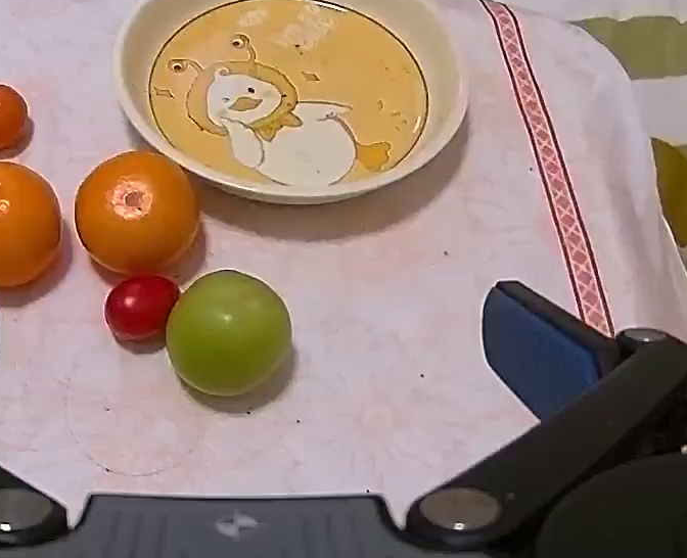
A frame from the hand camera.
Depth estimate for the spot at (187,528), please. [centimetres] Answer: 6 cm.
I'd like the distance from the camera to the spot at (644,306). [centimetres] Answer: 37 cm.
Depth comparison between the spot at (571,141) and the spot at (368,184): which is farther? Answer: The spot at (571,141).
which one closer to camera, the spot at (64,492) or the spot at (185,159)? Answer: The spot at (64,492).
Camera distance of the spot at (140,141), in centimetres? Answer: 40 cm.
